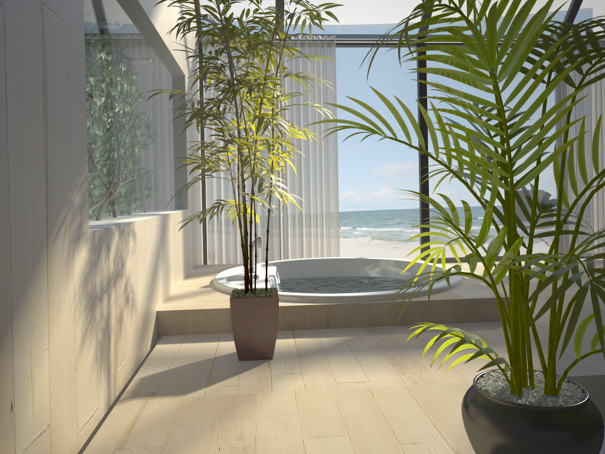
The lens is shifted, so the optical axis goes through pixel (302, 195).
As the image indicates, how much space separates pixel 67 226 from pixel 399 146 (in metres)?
14.3

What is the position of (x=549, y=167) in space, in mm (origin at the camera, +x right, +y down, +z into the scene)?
(6864, -777, 14518)

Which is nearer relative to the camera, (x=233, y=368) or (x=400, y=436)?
(x=400, y=436)

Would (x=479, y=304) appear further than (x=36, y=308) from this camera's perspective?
Yes

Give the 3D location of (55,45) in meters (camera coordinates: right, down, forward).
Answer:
(-0.64, -0.39, 1.35)

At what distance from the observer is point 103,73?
193 cm

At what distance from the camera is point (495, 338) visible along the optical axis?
242 centimetres

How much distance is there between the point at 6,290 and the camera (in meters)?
1.06

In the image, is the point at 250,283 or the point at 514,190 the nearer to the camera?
the point at 514,190

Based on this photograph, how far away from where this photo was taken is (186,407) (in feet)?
5.61

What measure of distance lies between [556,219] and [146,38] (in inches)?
88.4

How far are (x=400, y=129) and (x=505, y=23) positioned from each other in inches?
569

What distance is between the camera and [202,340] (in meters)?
2.49

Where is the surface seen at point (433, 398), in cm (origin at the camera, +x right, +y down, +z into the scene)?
(44, 67, 174)

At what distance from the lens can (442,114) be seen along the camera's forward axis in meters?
15.1

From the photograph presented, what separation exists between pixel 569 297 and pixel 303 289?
1.70m

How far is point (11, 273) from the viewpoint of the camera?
109cm

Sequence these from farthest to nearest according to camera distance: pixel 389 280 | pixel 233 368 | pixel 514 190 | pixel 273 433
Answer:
pixel 389 280
pixel 233 368
pixel 273 433
pixel 514 190

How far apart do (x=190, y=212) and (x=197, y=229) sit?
1.48ft

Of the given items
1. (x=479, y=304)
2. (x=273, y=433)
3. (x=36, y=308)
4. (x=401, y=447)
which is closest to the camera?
(x=36, y=308)

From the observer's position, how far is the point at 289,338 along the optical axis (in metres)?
2.49

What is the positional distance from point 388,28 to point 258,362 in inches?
568

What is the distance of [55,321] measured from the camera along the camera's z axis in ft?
4.31
